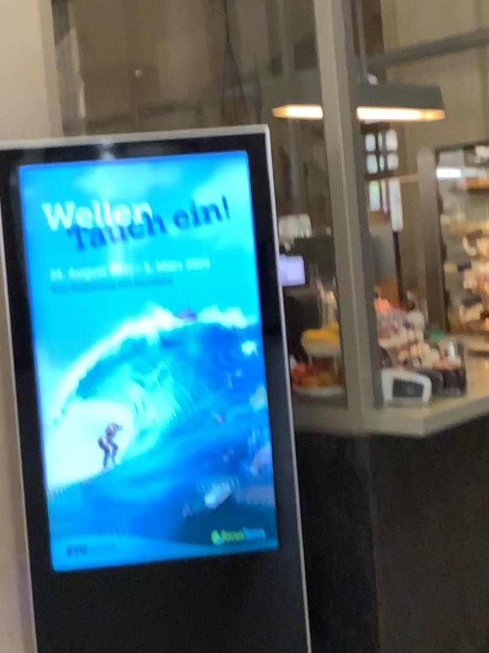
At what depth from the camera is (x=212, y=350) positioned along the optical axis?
2.77 metres

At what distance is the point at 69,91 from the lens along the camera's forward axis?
126 inches

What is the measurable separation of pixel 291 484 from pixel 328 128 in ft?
3.50

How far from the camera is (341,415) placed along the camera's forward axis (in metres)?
2.95

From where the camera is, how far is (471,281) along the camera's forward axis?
3.94 m

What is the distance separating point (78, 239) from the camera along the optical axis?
108 inches

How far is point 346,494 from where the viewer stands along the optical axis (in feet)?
9.70

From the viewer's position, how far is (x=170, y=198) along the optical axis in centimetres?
274

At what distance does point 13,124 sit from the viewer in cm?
299

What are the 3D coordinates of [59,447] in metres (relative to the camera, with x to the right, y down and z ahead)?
(-0.50, 0.33, 2.78)

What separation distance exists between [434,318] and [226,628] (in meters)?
1.76

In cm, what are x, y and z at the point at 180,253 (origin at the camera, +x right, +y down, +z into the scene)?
(-18, -20, 275)

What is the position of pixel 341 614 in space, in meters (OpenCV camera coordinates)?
(0.29, 0.85, 3.01)

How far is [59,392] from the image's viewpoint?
2.78 m
